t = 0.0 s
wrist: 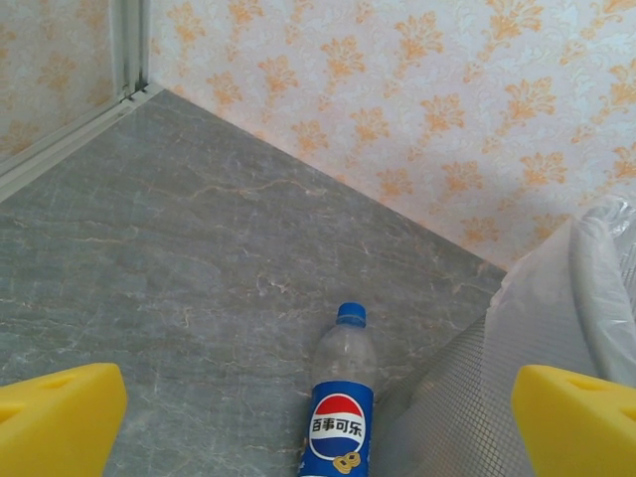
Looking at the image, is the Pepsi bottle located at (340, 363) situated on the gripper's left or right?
Right.
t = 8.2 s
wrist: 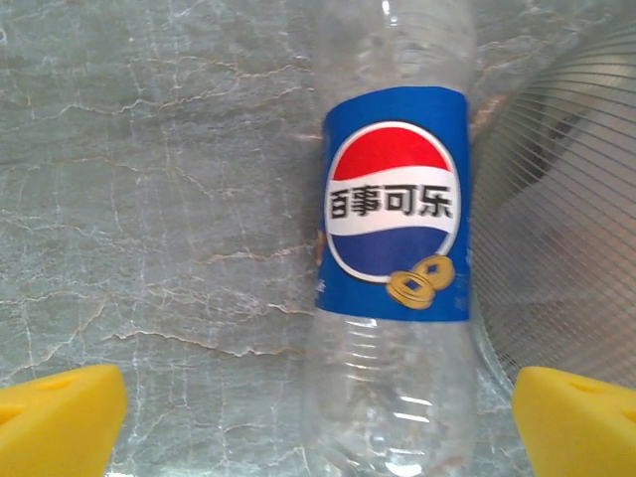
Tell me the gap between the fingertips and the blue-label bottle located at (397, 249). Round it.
About 5 cm.
